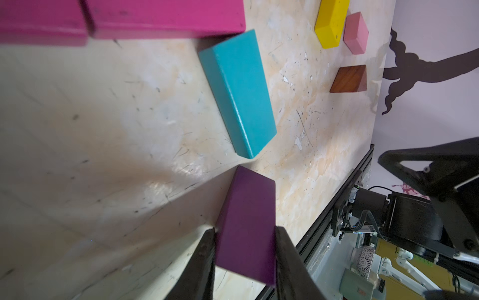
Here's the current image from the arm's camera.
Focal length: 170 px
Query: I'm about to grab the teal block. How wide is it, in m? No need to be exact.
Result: 0.03 metres
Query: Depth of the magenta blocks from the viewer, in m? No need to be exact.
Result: 0.06 metres
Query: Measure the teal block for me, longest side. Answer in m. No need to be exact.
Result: 0.06 metres
